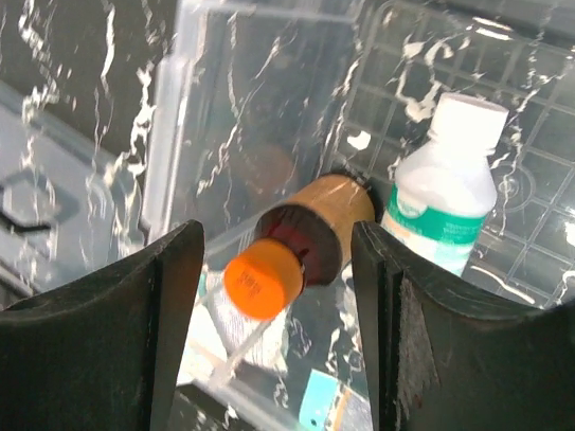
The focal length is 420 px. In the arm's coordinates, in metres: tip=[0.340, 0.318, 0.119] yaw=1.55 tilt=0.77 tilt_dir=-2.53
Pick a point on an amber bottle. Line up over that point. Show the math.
Amber bottle: pixel (316, 229)
Spot straight below the gripper: (369, 168)
Error right in the image ≈ 0.001 m
Error up in the image ≈ -0.011 m
Image right, in the arm's axes = (cos(yaw), sin(yaw)) = (cos(1.55), sin(1.55)) = (0.021, 1.000)
Image up, in the arm's axes = (-sin(yaw), cos(yaw)) = (-1.000, 0.021)
Move = error right × image right + error up × image up = 0.001 × (0.021, 1.000) + (-0.011) × (-1.000, 0.021) = (0.011, 0.001) m
New position = tip + move = (0.340, 0.318) + (0.011, 0.001) = (0.351, 0.319) m
Distance to move = √(0.011² + 0.001²) = 0.011 m
Already lined up (within 0.02 m)? 0.011 < 0.02, so yes
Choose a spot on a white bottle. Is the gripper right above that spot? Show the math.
White bottle: pixel (441, 194)
Spot straight below the gripper: (369, 168)
Error right in the image ≈ 0.046 m
Error up in the image ≈ 0.005 m (measured parallel to the ground, though from here the point appears below the landing spot)
Image right, in the arm's axes = (cos(yaw), sin(yaw)) = (cos(1.55), sin(1.55)) = (0.021, 1.000)
Image up, in the arm's axes = (-sin(yaw), cos(yaw)) = (-1.000, 0.021)
Move = error right × image right + error up × image up = 0.046 × (0.021, 1.000) + 0.005 × (-1.000, 0.021) = (-0.004, 0.046) m
New position = tip + move = (0.340, 0.318) + (-0.004, 0.046) = (0.336, 0.364) m
Distance to move = √((-0.004)² + 0.046²) = 0.046 m
Lined up (within 0.02 m)? 0.046 ≥ 0.02, so no
